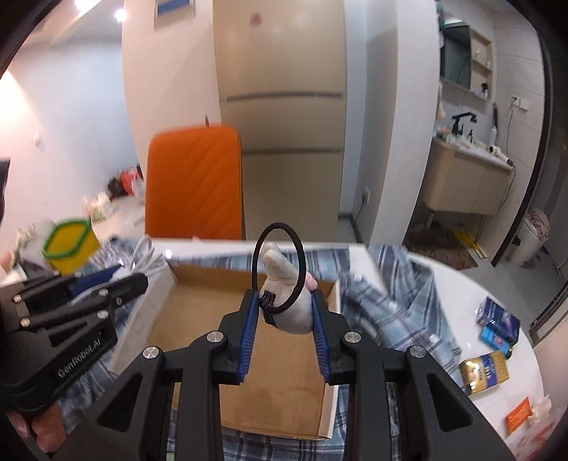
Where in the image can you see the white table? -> (463, 316)
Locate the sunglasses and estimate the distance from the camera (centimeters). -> I can't find the sunglasses in this picture.
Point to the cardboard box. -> (277, 384)
